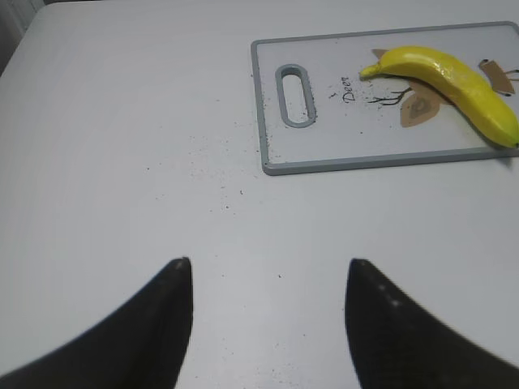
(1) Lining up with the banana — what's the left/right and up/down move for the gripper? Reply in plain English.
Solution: Approximately 18.7 centimeters right and 3.8 centimeters up.
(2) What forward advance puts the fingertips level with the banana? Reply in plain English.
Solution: That'd be 37.2 centimeters.
